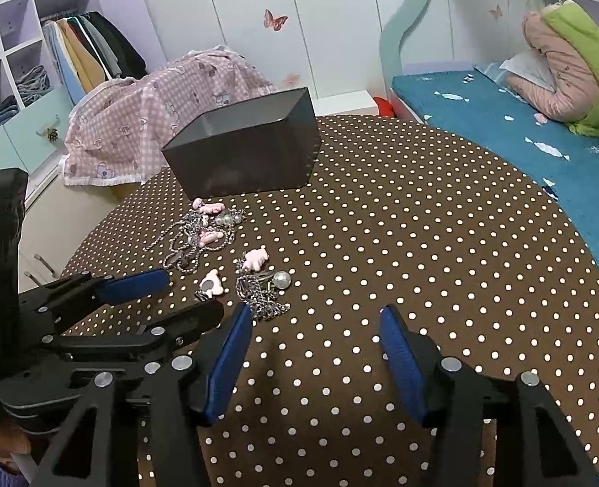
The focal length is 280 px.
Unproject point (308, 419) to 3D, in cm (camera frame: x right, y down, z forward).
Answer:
(0.3, 8.6, 12.0)

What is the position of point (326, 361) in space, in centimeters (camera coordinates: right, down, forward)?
(1.4, 6.2, 13.9)

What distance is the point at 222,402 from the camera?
0.072m

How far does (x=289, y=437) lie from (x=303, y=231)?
14.4 centimetres

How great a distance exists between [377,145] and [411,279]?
0.171 metres

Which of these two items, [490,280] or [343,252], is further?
[343,252]

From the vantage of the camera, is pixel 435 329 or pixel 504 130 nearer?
pixel 435 329

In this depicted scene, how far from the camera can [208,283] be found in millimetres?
196

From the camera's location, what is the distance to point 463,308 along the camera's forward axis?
13.5 centimetres

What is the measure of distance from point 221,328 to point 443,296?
0.394 ft

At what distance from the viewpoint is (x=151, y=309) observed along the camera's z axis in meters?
0.200

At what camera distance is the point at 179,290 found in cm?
20.7

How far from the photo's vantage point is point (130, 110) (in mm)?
711

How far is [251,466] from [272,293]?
0.107m

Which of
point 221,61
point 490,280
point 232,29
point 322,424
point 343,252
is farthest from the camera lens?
point 232,29

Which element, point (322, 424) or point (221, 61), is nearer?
point (322, 424)

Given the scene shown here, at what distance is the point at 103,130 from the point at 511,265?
111.8 centimetres

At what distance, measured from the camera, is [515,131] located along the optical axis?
695mm

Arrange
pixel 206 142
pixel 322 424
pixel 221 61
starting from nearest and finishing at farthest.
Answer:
1. pixel 322 424
2. pixel 206 142
3. pixel 221 61

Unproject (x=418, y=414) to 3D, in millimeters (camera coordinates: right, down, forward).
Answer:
(32, 47, 62)

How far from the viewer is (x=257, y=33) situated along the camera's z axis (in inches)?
44.51

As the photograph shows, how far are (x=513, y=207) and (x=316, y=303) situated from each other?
0.165 meters

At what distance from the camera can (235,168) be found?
0.831ft
